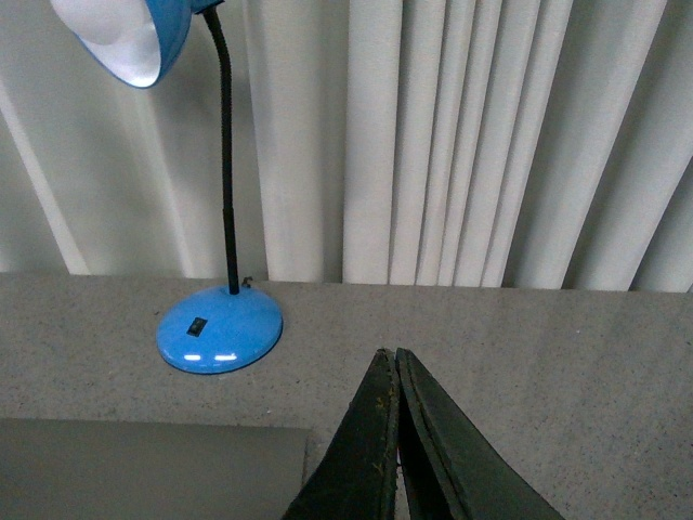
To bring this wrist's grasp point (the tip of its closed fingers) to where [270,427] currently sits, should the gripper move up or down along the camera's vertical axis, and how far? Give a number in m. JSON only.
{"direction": "down", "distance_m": 0.119}

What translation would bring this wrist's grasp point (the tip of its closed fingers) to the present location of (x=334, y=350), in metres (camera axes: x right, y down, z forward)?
(-0.022, 0.071, 0.373)

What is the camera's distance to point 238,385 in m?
0.430

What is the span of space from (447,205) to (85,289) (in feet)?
1.570

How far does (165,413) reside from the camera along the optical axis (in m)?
0.400

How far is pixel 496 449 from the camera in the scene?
373 mm

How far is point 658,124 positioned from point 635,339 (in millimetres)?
240

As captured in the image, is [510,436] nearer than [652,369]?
Yes

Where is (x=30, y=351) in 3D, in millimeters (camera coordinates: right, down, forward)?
(-345, 94, 466)

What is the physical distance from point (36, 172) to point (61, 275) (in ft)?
0.512

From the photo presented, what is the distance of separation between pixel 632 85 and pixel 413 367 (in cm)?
47.0

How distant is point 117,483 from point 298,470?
141mm

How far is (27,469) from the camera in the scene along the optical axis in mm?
343

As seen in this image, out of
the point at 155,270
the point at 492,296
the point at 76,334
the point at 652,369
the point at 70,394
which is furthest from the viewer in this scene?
the point at 155,270

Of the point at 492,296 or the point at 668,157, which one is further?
the point at 492,296

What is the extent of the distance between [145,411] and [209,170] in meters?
0.277

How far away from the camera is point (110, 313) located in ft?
1.714

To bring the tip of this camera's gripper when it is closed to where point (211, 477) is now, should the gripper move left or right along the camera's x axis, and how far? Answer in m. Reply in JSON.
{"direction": "left", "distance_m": 0.116}

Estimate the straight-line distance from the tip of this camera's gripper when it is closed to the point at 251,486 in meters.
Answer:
0.289

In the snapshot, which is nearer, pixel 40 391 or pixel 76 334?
pixel 40 391

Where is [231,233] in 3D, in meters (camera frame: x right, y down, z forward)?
(-0.125, -0.035, 0.464)

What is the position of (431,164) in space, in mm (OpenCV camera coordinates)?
(93, -112, 476)

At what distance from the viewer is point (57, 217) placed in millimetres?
537

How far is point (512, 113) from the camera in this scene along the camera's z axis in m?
0.435

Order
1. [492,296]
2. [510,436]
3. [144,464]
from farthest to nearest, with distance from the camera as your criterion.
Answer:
[492,296] → [510,436] → [144,464]

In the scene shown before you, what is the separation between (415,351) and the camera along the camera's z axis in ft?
1.553

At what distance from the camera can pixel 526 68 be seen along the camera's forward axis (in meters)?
0.414
